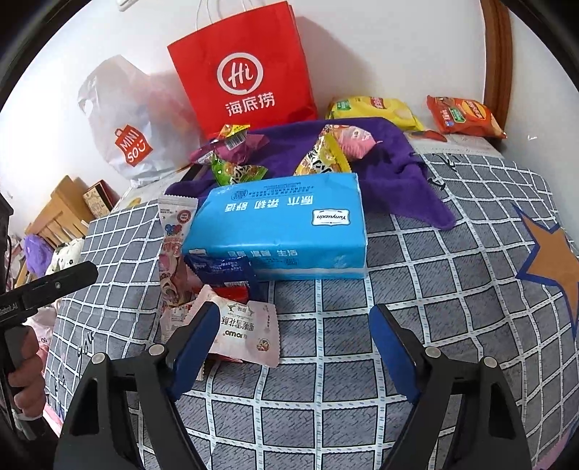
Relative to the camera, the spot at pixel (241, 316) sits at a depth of one hundred forty-seven millimetres.
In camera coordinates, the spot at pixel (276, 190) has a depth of one hundred ninety-one millimetres.
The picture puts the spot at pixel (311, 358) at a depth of one hundred fifty-three millimetres.
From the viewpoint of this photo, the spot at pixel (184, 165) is four hundred thirty-one millimetres away.
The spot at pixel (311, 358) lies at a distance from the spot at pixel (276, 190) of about one hundred forty-two millimetres.
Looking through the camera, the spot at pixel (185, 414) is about one hundred thirty millimetres away.
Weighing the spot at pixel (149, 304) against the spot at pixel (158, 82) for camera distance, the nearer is the spot at pixel (149, 304).
